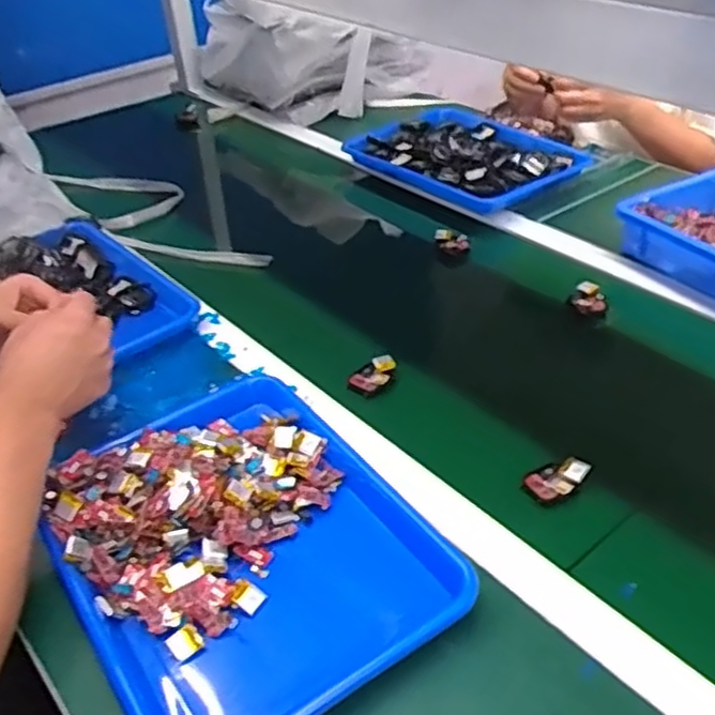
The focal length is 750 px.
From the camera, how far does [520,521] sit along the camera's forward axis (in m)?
0.621

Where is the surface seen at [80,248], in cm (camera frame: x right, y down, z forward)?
(-34.1, -13.4, 94.2)

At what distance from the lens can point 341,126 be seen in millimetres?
1350

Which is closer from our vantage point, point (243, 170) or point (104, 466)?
point (104, 466)

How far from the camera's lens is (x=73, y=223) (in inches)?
40.58

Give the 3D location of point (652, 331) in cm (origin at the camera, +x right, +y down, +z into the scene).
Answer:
(31.6, -2.8, 79.6)

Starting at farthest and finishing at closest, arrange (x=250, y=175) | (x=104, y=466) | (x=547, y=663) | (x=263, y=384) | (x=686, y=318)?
(x=250, y=175) → (x=686, y=318) → (x=263, y=384) → (x=104, y=466) → (x=547, y=663)

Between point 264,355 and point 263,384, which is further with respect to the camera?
point 264,355

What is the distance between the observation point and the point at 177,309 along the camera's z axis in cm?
86.8

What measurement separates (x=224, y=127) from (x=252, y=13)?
231 millimetres

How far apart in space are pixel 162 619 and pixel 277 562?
0.314ft

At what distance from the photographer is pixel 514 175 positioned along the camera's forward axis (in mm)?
1037

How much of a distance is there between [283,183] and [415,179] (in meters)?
0.399

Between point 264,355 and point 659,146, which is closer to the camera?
point 264,355

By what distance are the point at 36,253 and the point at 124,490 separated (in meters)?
0.447

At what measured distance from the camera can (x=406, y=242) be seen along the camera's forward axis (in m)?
1.535

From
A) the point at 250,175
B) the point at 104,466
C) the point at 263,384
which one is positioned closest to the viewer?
the point at 104,466

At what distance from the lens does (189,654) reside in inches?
20.65

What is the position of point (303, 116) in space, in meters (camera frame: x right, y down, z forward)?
(-0.094, -0.424, 1.341)

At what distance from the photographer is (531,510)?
62.3 centimetres

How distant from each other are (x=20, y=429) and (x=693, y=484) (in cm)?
62.2

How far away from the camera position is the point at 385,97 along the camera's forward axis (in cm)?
138.0

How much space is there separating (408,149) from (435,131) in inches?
1.95
